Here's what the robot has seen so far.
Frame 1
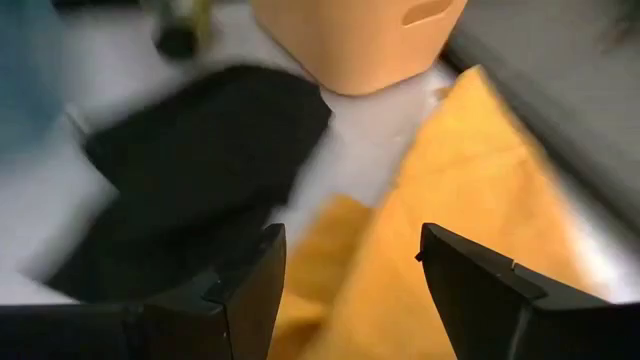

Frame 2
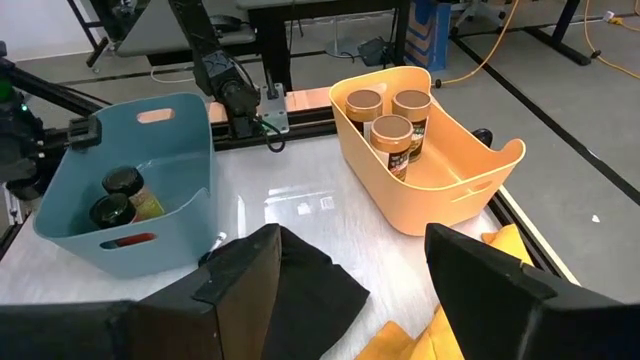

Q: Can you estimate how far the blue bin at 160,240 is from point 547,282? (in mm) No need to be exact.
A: 388 mm
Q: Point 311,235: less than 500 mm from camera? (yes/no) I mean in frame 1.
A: Yes
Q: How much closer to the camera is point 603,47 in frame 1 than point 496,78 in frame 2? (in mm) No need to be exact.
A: 363 mm
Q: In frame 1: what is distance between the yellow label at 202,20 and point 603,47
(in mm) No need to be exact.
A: 2568 mm
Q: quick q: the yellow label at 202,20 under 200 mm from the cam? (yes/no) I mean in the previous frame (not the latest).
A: No
